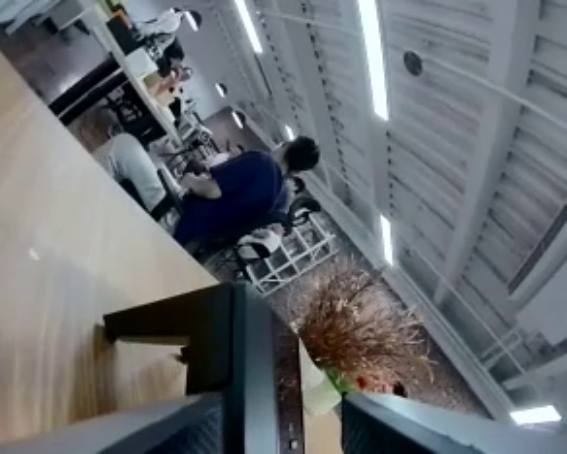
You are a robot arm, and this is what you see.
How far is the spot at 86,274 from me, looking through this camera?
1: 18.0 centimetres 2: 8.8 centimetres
1
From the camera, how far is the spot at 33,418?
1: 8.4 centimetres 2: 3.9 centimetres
1
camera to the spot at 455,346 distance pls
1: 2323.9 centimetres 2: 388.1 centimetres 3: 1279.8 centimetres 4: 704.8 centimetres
2
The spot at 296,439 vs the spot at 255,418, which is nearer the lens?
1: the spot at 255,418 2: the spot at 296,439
1
